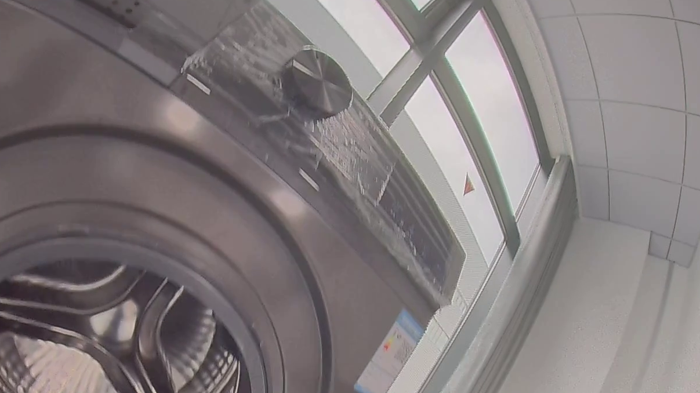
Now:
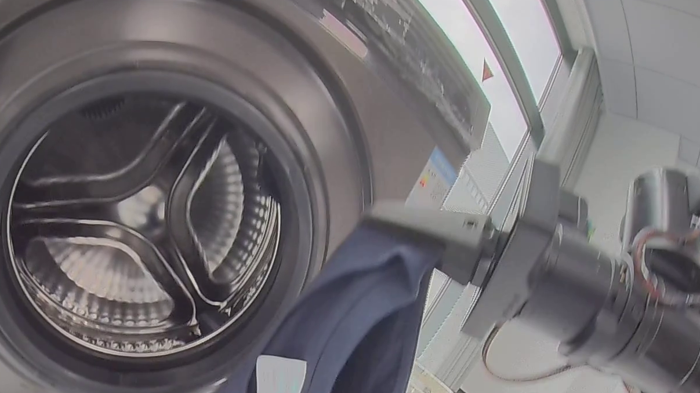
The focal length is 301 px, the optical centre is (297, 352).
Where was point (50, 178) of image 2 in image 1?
[24, 277]
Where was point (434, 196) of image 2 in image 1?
[399, 355]
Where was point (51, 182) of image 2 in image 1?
[25, 280]
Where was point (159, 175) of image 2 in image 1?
[131, 296]
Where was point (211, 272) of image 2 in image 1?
[177, 389]
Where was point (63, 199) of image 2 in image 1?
[35, 301]
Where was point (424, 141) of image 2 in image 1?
[391, 307]
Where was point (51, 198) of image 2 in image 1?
[23, 298]
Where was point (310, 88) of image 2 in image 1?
[273, 261]
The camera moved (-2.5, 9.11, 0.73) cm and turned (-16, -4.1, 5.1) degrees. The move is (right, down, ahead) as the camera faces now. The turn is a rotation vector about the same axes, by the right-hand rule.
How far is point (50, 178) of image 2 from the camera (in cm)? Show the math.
In image 1: (24, 277)
Lens distortion: too large to triangulate
Estimated depth ≈ 34.1 cm
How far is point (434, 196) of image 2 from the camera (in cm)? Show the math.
In image 1: (399, 355)
Lens distortion: too large to triangulate
Estimated depth ≈ 33.7 cm
